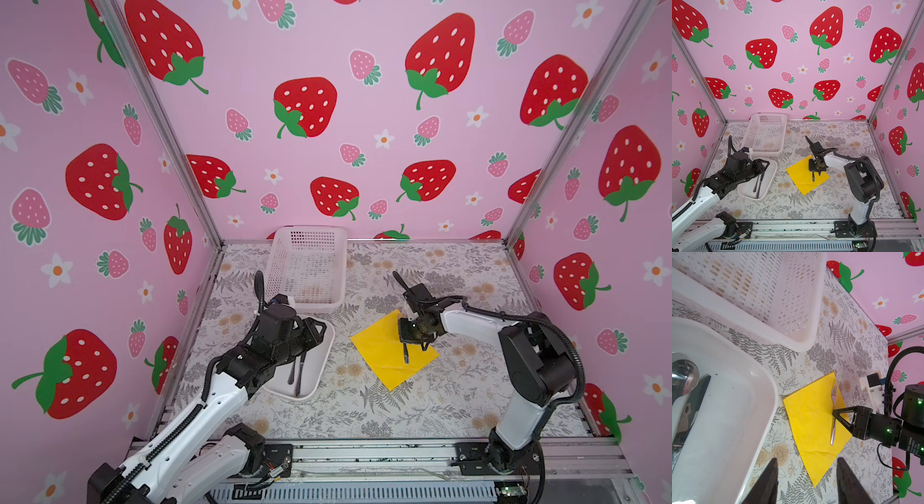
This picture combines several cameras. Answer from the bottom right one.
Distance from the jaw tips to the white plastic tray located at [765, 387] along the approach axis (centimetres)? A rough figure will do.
14 centimetres in the pointing direction.
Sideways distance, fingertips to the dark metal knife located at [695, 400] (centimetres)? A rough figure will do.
16 centimetres to the left, approximately.
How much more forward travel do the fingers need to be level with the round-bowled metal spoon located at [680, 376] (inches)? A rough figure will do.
4 inches.
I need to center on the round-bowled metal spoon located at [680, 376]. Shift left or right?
left
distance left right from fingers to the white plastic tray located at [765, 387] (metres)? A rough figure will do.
Roughly 0.07 metres to the left.
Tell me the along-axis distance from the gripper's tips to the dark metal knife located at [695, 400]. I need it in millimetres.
108 millimetres in the pointing direction.
